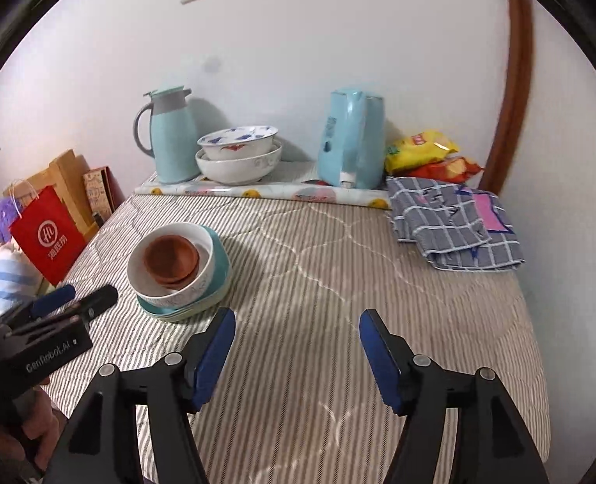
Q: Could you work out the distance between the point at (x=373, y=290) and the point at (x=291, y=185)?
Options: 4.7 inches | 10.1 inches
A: 10.1 inches
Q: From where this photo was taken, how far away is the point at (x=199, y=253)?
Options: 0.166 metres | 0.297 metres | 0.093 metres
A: 0.297 metres
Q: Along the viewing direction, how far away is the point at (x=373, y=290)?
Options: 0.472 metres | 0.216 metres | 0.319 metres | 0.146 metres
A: 0.319 metres
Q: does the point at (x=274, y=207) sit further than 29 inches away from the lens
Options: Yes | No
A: No
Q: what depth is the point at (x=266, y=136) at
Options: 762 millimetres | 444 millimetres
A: 444 millimetres
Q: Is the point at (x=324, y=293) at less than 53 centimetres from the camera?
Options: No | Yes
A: Yes
